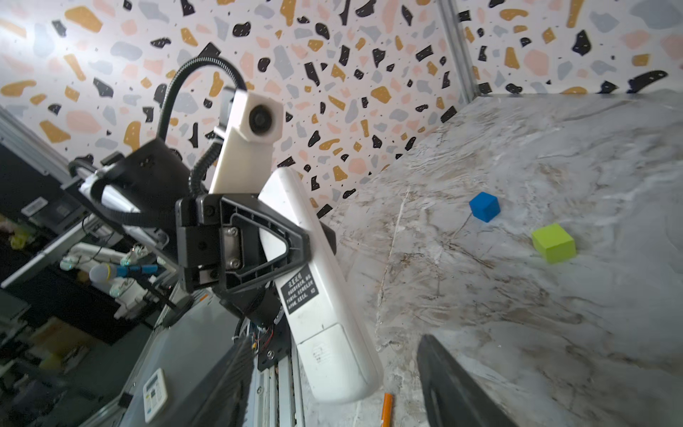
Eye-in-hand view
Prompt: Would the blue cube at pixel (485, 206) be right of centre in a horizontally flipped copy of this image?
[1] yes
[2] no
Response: [2] no

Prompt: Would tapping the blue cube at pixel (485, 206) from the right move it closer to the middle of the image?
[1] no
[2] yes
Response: [2] yes

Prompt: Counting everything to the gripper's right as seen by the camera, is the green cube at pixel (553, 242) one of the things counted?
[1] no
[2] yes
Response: [2] yes

